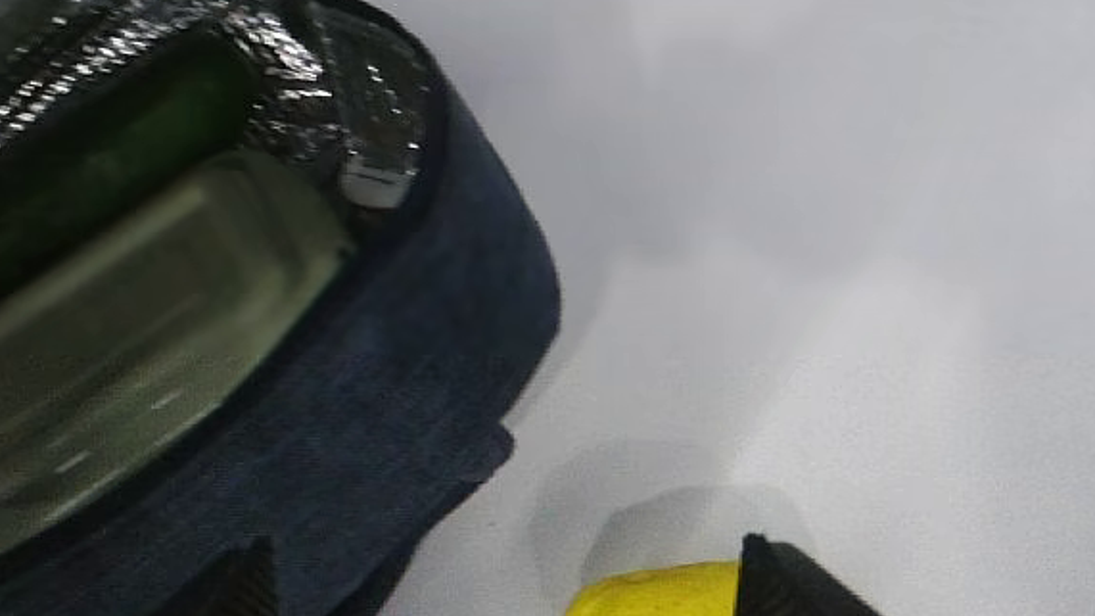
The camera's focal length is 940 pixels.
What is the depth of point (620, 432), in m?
0.298
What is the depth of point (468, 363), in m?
0.192
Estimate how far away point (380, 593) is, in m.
0.291
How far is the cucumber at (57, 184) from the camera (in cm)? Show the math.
Physical span ≈ 3.5 cm
Endpoints: (26, 136), (90, 235)
Apparent span = √((90 − 26)² + (235 − 136)²) = 118 px
Depth = focal length × physical span ÷ apparent span = 940 × 3.5 ÷ 118 = 27.9 cm
